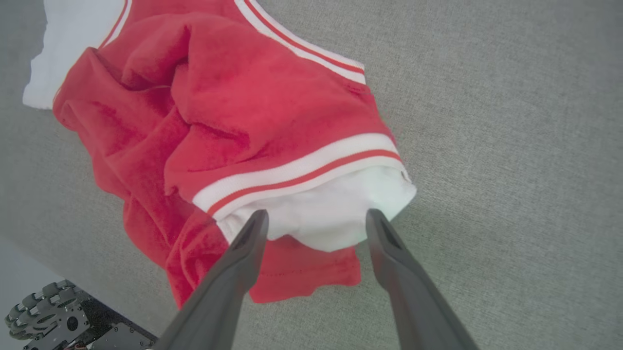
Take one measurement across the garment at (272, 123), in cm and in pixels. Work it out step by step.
True size ≈ 19.5 cm
Endpoints: (123, 214), (363, 68)
Apparent size = sqrt((363 - 123)^2 + (214 - 68)^2) = 281 px
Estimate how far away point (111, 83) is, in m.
0.165
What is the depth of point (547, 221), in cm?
15.8
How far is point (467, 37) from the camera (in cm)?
18.7
